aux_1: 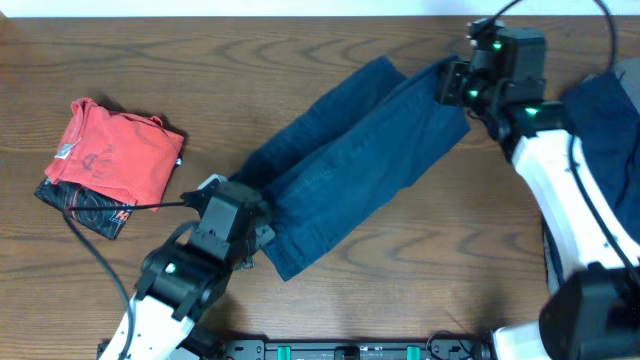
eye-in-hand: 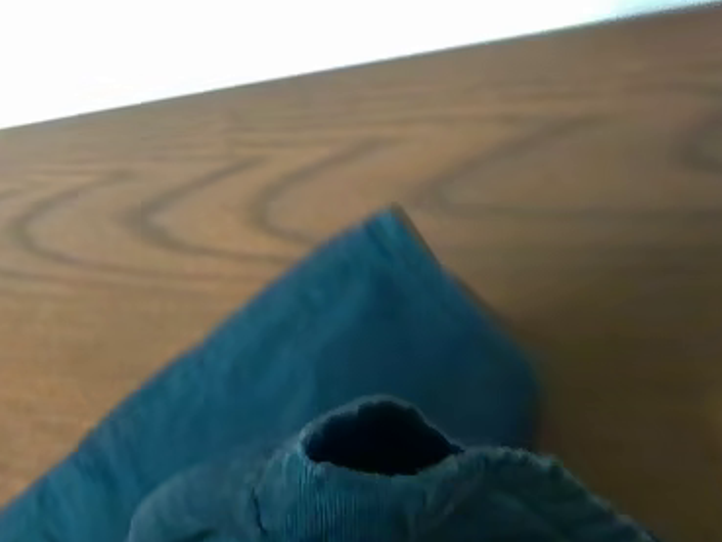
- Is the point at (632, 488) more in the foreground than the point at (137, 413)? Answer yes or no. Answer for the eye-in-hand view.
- Yes.
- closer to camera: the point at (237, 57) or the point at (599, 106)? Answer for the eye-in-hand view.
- That would be the point at (599, 106).
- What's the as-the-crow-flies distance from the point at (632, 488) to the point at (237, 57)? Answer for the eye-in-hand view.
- Looks like 34.1 cm.
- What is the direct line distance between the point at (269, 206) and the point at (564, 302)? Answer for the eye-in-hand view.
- Roughly 18.5 cm in a straight line.
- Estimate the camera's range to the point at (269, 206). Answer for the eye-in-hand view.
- That's 39.6 cm.
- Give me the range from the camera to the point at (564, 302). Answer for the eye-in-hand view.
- Roughly 31.5 cm from the viewpoint.
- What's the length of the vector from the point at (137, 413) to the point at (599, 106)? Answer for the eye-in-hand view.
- roughly 30.5 cm
